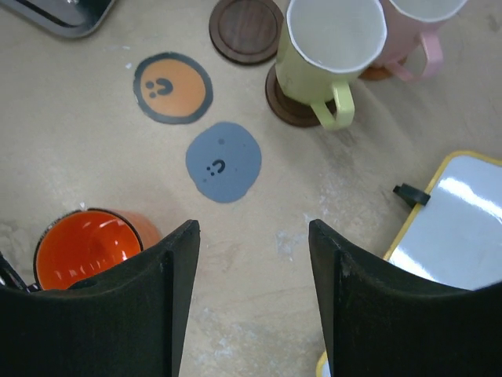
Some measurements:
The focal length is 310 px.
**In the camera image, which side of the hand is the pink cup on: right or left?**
Right

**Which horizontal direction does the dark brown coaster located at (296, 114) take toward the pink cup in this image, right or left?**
Right

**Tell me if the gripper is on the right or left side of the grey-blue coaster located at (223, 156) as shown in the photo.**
Right

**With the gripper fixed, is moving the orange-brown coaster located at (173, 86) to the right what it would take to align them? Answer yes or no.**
Yes

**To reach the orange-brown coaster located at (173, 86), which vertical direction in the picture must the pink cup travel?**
Down

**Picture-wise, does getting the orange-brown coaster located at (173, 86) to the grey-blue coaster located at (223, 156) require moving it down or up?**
Down

